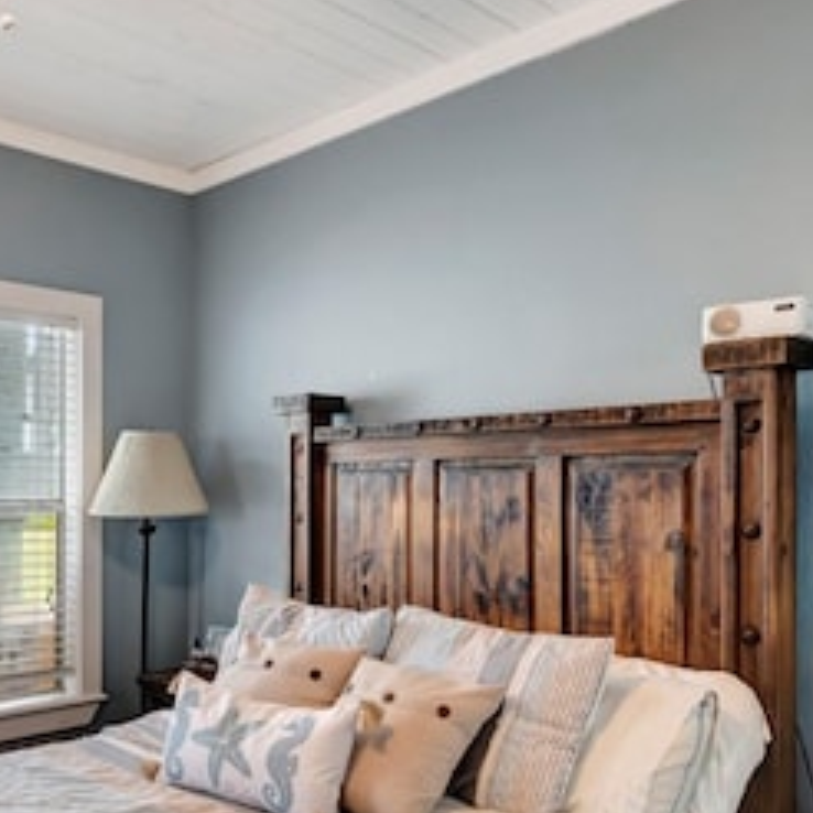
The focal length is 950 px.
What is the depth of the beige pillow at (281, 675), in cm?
237.1
